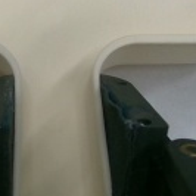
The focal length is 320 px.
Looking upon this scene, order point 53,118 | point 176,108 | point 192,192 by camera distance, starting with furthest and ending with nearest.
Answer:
point 176,108
point 53,118
point 192,192

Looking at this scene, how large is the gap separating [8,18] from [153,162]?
3.04 inches

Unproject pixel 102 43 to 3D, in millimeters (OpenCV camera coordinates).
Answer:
(1, -20, 121)

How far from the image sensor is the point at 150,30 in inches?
5.08

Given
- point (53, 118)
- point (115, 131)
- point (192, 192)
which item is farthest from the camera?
point (53, 118)

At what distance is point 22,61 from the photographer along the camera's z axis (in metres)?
0.11

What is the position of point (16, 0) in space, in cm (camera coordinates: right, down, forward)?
(-3.1, -3.7, 12.2)

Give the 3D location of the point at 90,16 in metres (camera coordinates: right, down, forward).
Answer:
(-0.003, -0.030, 0.125)

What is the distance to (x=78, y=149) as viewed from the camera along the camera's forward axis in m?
0.10

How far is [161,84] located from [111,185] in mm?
62

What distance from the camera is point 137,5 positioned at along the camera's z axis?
5.17 inches

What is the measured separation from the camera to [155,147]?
0.08m

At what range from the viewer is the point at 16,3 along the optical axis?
0.399ft

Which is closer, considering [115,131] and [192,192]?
[192,192]

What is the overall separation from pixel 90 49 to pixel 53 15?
0.065 ft

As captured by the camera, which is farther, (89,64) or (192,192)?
(89,64)

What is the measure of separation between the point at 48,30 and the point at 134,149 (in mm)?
64

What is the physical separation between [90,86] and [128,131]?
0.102 feet

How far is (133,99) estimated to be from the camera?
88mm

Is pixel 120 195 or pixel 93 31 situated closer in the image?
pixel 120 195

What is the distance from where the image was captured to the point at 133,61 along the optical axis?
11.6cm

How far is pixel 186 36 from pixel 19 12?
5.9 centimetres

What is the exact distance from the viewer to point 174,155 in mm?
71
